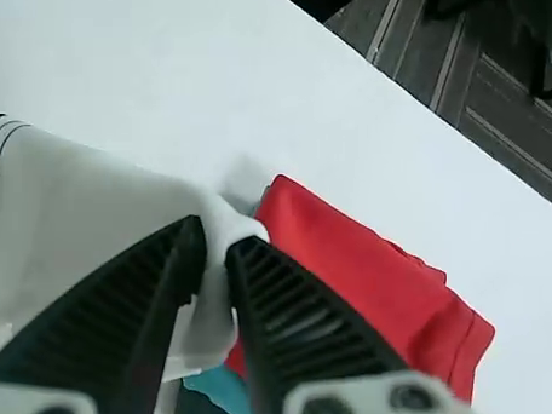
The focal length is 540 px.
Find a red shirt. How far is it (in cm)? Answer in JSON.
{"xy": [363, 274], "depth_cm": 35.3}
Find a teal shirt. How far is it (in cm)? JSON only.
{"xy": [211, 385], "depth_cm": 30.3}
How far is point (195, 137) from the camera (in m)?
0.396
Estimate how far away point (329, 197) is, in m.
0.427
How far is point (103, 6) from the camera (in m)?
0.400
